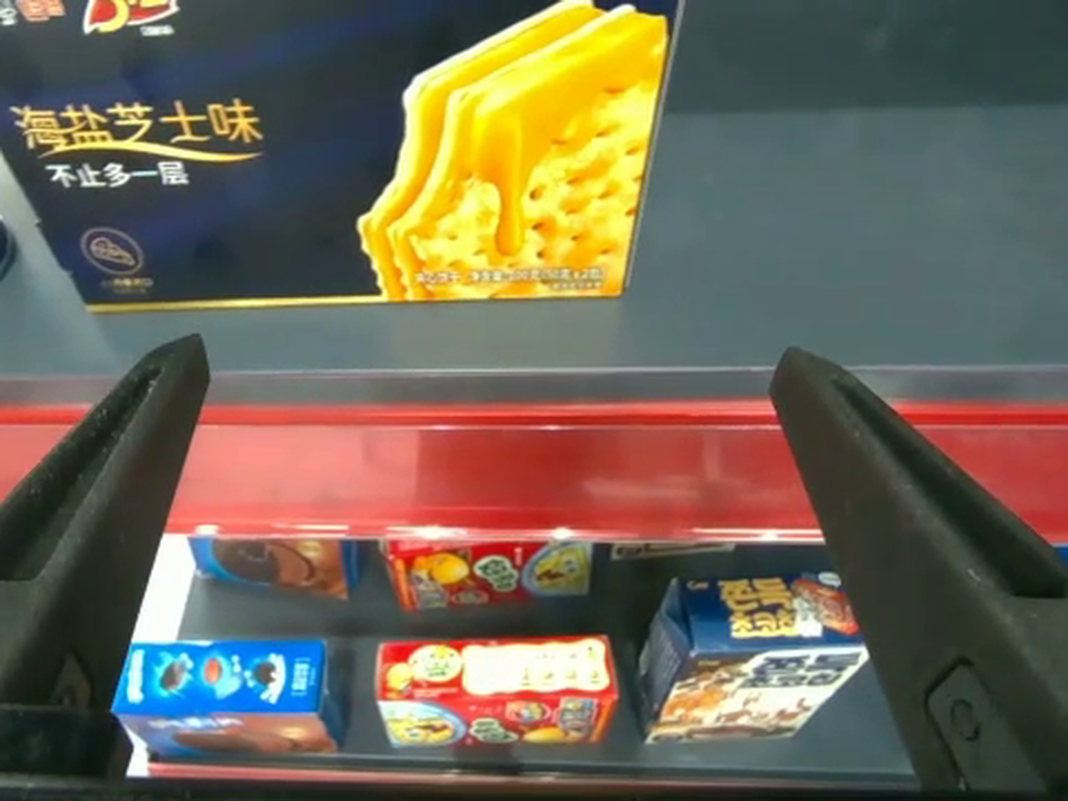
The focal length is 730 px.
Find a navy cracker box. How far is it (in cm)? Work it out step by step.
Position in the image: (277, 152)
Opposite edges: (5, 155), (648, 155)
Size in pixels = 648 - 5 = 643 px
Physical size ~ 16.5 cm
Depth = focal length * physical size / size in pixels = 730 * 16.5 / 643 = 18.7 cm
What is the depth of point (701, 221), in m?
0.230
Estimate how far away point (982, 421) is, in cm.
19.1
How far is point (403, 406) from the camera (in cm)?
20.3
